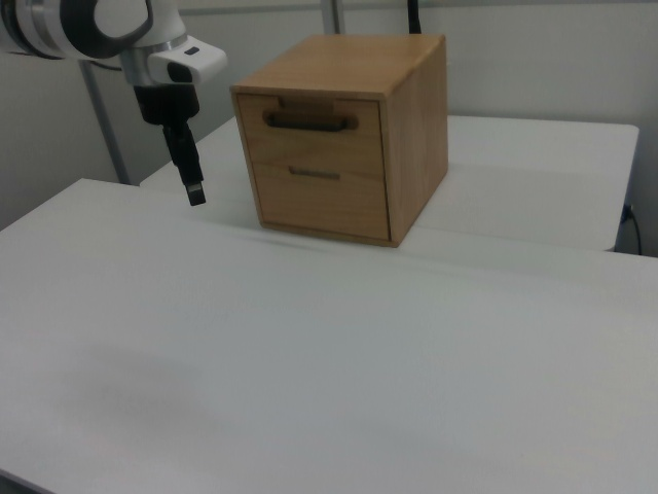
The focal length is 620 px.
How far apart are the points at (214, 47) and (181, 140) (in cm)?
12.1
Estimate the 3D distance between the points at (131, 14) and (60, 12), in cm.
7.3
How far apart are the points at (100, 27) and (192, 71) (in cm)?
11.6
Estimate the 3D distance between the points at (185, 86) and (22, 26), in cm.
19.3
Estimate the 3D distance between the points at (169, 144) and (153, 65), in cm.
11.4
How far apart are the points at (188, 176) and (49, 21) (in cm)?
24.2
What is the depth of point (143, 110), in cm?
79.6
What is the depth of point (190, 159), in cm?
79.1
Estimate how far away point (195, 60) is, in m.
0.735
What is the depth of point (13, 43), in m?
0.695
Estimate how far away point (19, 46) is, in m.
0.698
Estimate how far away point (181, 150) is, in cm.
79.1
